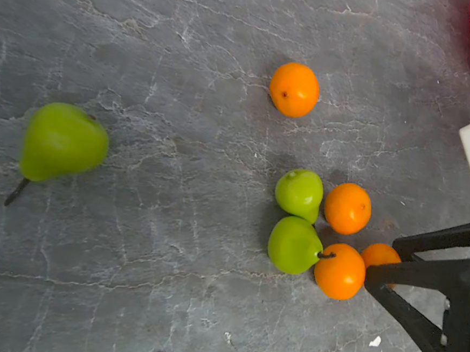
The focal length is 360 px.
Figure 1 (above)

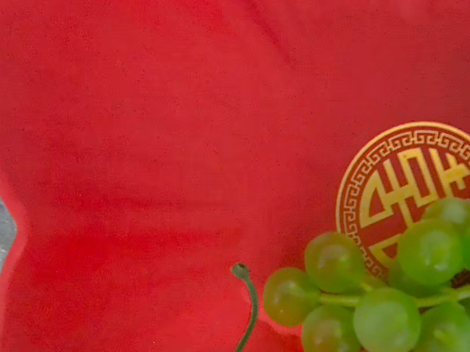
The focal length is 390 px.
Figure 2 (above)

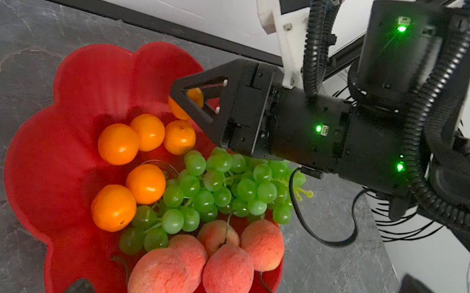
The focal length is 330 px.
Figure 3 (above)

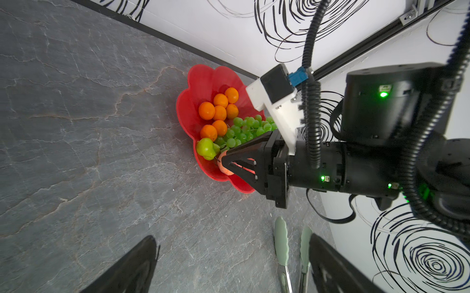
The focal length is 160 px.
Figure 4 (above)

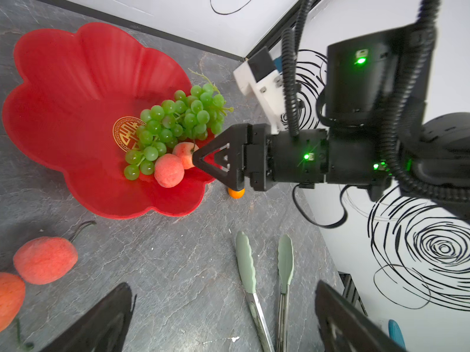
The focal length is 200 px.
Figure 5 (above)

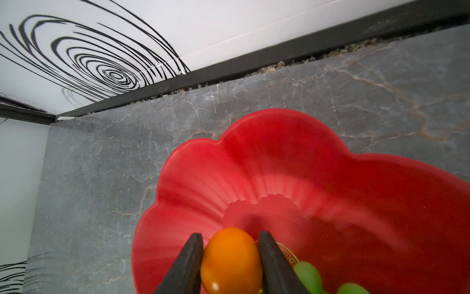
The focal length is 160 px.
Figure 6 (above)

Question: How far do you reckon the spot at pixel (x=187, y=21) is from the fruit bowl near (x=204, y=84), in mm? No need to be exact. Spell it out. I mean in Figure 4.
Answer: One hundred forty-eight millimetres

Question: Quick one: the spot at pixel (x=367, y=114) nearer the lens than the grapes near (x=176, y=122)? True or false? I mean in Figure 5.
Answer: True

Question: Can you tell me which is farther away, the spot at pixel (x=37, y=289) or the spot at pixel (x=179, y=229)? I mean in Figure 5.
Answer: The spot at pixel (x=179, y=229)

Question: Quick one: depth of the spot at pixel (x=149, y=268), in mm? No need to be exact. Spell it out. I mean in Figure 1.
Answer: Two hundred ten millimetres

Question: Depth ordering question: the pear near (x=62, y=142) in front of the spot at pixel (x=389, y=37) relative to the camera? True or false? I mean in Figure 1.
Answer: True

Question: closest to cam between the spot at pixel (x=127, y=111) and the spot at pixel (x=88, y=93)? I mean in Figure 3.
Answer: The spot at pixel (x=88, y=93)

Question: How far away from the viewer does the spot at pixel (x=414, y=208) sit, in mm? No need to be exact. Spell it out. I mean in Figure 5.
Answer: Five hundred fifteen millimetres

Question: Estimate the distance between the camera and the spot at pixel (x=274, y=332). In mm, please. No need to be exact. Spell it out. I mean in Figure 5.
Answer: Three hundred fifty-three millimetres

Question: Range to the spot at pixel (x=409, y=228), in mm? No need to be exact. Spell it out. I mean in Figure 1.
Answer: Two hundred eighty-one millimetres

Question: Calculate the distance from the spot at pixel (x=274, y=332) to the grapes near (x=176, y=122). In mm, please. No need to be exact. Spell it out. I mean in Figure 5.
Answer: Three hundred seventy-eight millimetres

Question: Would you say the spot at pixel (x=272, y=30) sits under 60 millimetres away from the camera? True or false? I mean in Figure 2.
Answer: False

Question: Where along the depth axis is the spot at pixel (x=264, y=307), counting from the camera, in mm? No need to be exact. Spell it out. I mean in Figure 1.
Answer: Two hundred twenty-seven millimetres

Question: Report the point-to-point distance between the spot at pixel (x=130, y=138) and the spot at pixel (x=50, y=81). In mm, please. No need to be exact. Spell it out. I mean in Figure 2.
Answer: Twenty-four millimetres

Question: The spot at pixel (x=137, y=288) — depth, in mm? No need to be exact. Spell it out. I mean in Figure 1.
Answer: Two hundred seven millimetres

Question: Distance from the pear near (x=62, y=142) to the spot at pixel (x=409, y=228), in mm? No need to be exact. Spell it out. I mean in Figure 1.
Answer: Two hundred forty-three millimetres

